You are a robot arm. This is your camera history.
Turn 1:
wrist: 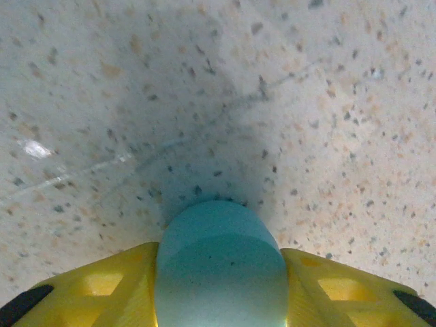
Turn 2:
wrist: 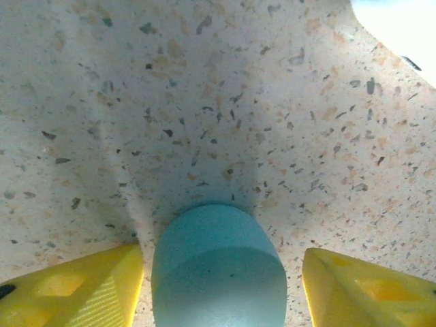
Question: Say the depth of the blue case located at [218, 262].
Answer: 67 millimeters

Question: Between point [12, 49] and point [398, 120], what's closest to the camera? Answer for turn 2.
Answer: Point [12, 49]

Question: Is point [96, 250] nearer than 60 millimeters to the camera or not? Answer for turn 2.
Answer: No

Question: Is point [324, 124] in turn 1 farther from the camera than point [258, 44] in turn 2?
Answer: Yes

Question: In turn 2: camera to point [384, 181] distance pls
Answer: 100 millimeters

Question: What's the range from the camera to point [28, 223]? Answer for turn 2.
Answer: 78 millimeters

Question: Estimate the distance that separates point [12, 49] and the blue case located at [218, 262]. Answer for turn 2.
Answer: 69 millimeters

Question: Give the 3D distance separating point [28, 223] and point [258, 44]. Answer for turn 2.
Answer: 84 millimeters

